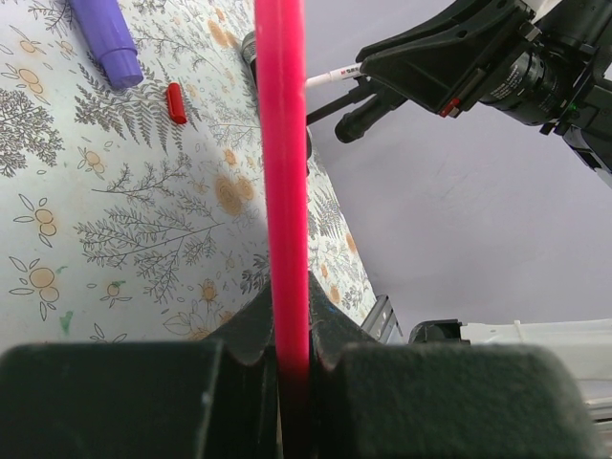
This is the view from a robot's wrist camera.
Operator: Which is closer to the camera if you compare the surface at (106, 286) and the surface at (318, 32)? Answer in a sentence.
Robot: Weighing the surface at (106, 286) against the surface at (318, 32) for camera distance, the nearer is the surface at (106, 286).
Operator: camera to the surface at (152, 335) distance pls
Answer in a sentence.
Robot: The camera is separated from the surface at (152, 335) by 249mm.
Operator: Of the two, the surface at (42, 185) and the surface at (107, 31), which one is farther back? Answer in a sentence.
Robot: Looking at the surface at (42, 185) and the surface at (107, 31), the one further back is the surface at (107, 31).
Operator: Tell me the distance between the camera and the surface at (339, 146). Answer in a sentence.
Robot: Relative to the camera, the surface at (339, 146) sits at a depth of 765mm.
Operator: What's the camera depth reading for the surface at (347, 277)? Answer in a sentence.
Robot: The surface at (347, 277) has a depth from the camera of 629mm.
